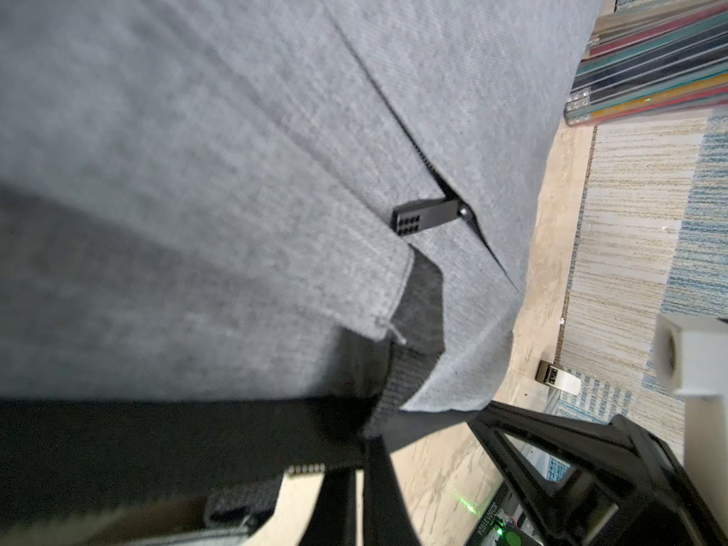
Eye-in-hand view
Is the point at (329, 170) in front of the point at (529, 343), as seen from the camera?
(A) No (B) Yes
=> (B)
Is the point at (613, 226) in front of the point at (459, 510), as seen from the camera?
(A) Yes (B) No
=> (B)
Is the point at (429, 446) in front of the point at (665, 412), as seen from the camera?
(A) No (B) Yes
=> (B)
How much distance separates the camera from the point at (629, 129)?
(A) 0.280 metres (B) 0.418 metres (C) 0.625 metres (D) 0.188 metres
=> (B)
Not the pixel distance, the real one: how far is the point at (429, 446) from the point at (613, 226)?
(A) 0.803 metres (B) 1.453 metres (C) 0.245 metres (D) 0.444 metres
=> (D)
